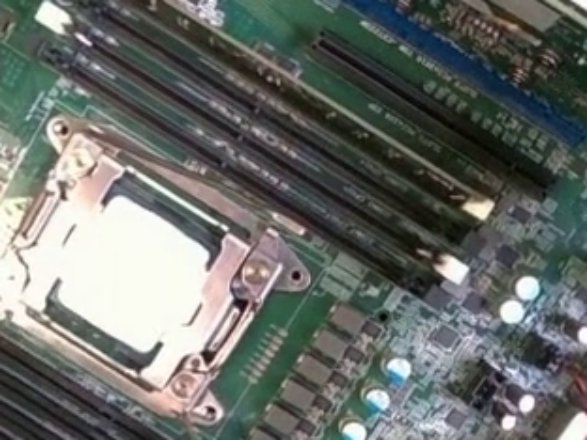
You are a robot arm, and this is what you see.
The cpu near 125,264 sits 24.3cm from the camera.
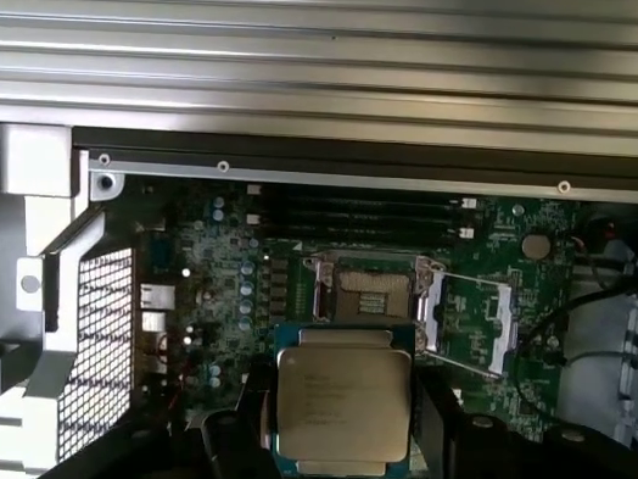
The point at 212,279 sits 35.3cm from the camera.
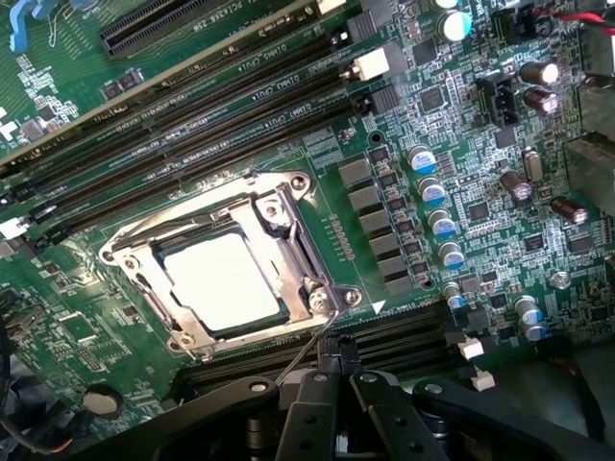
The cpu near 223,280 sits 15.9cm from the camera.
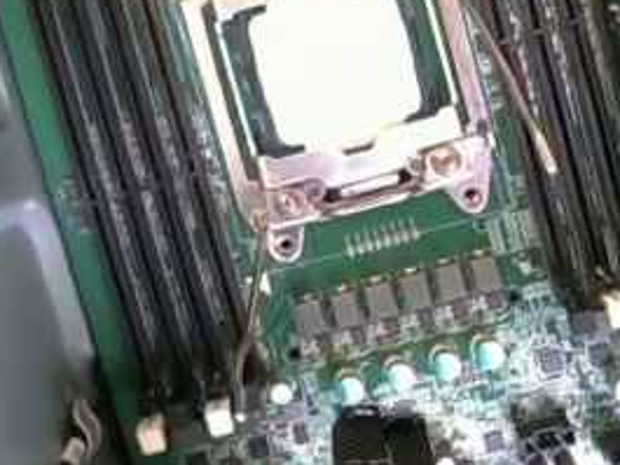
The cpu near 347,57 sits 25.4cm from the camera.
